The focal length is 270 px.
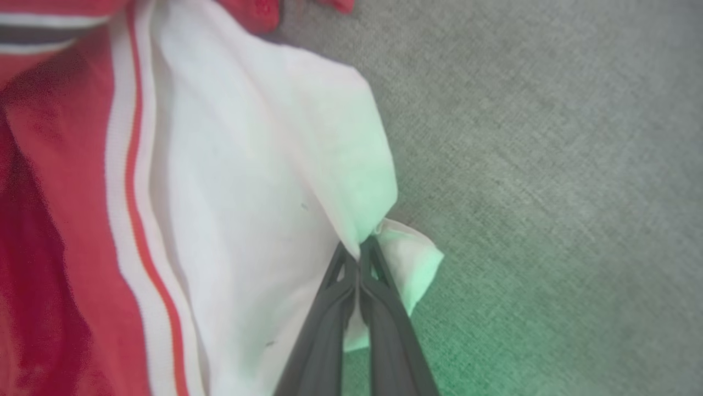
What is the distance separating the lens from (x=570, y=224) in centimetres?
8.7

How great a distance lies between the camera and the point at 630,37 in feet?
0.29

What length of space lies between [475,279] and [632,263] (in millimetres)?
56

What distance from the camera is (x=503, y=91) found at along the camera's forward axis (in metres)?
0.09

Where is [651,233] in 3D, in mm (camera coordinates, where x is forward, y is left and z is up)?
(88, -104, -13)

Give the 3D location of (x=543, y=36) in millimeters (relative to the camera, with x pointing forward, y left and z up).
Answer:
(88, -65, 54)

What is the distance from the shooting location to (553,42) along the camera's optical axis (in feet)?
0.29

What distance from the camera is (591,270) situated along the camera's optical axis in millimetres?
87

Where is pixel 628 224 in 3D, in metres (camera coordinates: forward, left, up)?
(0.088, -0.094, -0.010)

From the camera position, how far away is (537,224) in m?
0.09

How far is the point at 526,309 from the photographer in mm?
86

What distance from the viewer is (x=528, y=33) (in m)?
0.09

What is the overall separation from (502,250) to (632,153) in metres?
0.06

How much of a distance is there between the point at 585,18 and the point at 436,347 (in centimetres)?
12.4

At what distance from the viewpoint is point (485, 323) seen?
0.283ft

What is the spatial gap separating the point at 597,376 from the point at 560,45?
114 mm

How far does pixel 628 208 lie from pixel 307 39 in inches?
4.82

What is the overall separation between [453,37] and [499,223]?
62 mm
